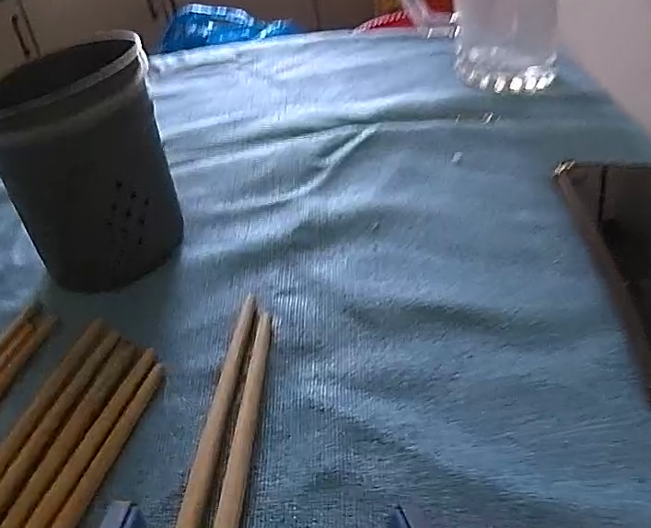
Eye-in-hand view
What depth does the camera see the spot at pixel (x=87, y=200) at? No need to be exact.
0.22 m
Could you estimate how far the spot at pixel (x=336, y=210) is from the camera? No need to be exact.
0.28 m
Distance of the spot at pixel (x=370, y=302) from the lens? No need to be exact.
0.23 m
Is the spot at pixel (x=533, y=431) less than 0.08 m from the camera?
Nope
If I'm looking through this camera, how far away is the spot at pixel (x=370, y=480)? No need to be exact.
0.17 m
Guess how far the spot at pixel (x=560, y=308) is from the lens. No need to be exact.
0.22 m
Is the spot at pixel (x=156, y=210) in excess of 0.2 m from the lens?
Yep
